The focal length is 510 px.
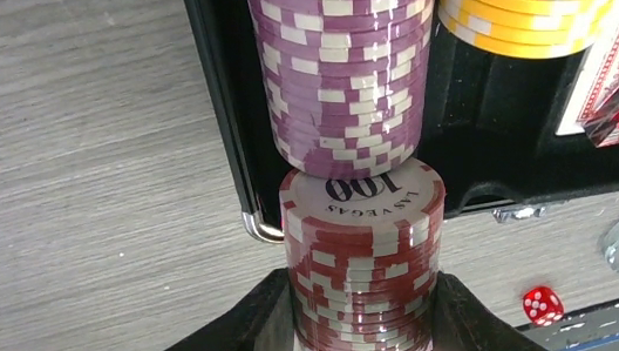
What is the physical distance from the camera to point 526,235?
0.248 meters

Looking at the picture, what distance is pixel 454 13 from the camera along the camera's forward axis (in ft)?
0.371

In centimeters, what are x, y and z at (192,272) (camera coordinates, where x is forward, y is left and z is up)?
(22.7, 5.0, -4.3)

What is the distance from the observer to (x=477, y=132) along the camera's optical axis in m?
0.171

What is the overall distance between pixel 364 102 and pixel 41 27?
0.089 meters

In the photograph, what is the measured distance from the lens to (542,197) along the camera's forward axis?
15.4 cm

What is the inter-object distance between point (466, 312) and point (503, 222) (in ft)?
0.499

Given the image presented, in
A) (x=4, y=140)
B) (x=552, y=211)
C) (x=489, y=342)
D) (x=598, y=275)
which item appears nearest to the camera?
(x=489, y=342)

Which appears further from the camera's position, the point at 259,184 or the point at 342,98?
the point at 259,184

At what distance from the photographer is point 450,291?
0.110 metres

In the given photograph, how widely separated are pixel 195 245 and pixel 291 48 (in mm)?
131

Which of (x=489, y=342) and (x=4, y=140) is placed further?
(x=4, y=140)

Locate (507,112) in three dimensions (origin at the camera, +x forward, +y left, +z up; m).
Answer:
(0.164, -0.066, 0.021)

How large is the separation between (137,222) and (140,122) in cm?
4.8

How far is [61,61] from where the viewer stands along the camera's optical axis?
14.8 centimetres

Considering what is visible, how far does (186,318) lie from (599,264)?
9.36 inches

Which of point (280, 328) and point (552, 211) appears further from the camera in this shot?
point (552, 211)

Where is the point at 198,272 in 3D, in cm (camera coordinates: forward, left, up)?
(22.8, 4.8, -4.3)

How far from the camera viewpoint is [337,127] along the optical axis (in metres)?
0.110

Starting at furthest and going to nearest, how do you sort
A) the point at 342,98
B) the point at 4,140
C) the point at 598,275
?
the point at 598,275
the point at 4,140
the point at 342,98

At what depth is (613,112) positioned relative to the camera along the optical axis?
0.485 ft

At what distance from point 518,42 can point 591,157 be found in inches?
3.04

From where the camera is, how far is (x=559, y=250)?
10.39 inches
